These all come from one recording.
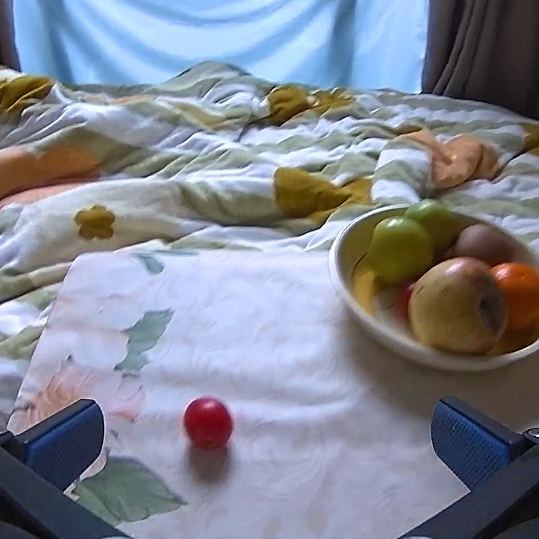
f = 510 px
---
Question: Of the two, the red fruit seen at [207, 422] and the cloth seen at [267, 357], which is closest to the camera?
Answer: The red fruit.

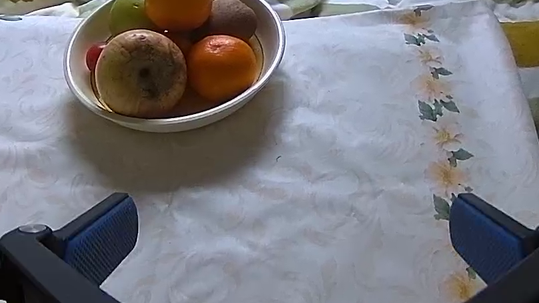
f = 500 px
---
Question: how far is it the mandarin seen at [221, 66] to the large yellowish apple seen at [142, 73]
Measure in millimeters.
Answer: Approximately 63mm.

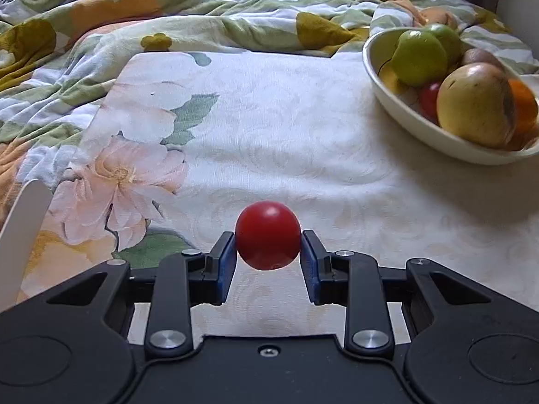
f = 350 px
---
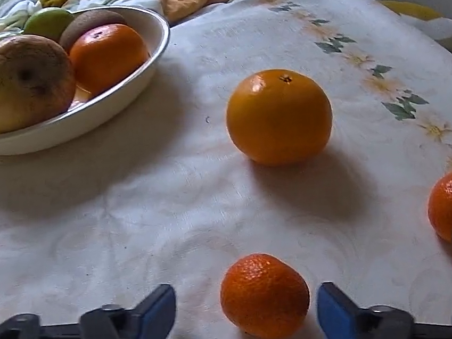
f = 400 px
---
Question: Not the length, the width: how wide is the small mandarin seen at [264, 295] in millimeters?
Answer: Approximately 35mm.

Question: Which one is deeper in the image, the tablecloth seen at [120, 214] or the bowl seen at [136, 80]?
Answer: The bowl.

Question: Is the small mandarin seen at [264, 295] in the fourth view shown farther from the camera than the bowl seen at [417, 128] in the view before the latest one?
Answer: No.

